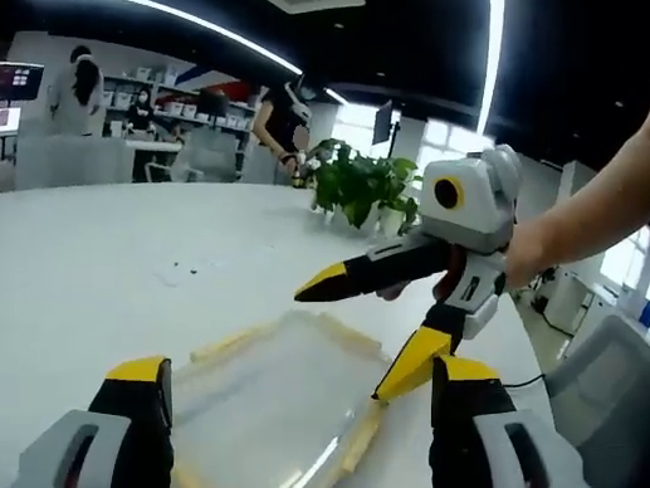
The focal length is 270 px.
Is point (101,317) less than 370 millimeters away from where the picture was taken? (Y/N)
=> Y
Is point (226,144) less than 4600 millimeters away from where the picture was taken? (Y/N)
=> Y
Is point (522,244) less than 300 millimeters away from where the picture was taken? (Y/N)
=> Y
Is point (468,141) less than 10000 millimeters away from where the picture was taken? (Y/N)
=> Y
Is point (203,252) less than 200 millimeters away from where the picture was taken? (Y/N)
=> N
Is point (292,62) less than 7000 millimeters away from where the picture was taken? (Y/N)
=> Y
